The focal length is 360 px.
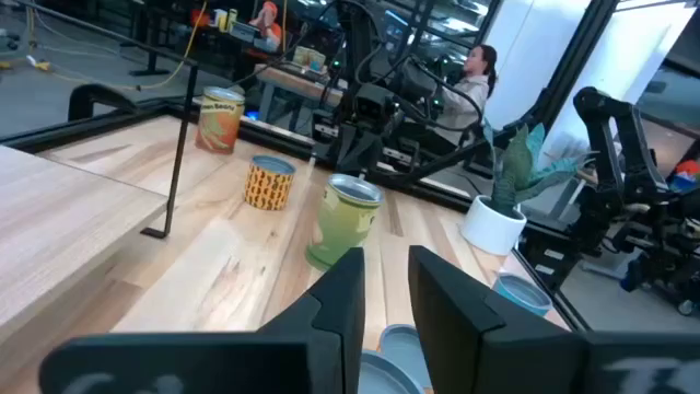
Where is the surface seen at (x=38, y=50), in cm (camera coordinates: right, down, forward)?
(-313.2, -149.3, 349.7)

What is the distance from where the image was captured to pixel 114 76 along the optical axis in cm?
368.3

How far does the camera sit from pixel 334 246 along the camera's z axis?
15.83 inches

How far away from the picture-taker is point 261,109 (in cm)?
217.7

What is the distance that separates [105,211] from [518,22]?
466.0 centimetres

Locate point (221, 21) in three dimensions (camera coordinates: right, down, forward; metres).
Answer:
(-1.319, -1.797, 3.522)

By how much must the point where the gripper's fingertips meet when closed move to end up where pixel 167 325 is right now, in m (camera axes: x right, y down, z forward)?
(-0.156, 0.079, 0.167)

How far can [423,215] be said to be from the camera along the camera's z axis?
69.2 cm

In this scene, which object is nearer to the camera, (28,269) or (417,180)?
(28,269)

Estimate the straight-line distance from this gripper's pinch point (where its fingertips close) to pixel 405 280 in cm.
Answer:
35.9

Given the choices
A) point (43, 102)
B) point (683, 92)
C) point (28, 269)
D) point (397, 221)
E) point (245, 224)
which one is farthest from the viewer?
point (683, 92)

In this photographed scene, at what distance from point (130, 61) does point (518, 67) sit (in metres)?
4.733

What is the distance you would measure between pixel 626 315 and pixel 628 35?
2.959 m

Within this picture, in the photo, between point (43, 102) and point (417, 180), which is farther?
point (43, 102)

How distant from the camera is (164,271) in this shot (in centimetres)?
32.5

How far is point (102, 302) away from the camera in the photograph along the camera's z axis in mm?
274

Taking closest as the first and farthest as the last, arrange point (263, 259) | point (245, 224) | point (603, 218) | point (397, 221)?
point (263, 259) < point (245, 224) < point (397, 221) < point (603, 218)

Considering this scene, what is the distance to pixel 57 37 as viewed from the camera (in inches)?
163.48

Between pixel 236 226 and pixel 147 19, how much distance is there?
4877 millimetres

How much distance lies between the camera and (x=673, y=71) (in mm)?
3550

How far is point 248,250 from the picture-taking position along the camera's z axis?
40.1 cm

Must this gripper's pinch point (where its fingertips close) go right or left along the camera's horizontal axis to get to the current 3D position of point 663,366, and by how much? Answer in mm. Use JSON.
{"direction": "right", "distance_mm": 21}

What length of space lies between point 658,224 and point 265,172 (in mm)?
728

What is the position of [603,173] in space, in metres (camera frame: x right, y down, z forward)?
(0.528, -0.058, 0.741)

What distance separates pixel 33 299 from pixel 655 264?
913 mm

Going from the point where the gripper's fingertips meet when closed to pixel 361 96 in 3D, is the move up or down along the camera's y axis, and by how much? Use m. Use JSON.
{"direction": "up", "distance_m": 0.179}

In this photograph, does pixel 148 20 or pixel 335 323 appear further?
pixel 148 20
